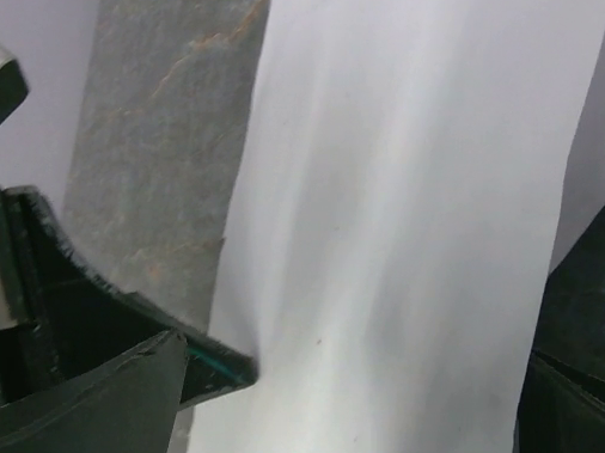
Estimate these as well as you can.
Query: Relative to my gripper, is the white sheet at (x=422, y=86) on the left or the right?
Result: right
Query: Quick check: fingertips to the white sheet at (x=422, y=86), along the approach axis, how far? In cm, please. Leave out the unit.
Result: 8.3
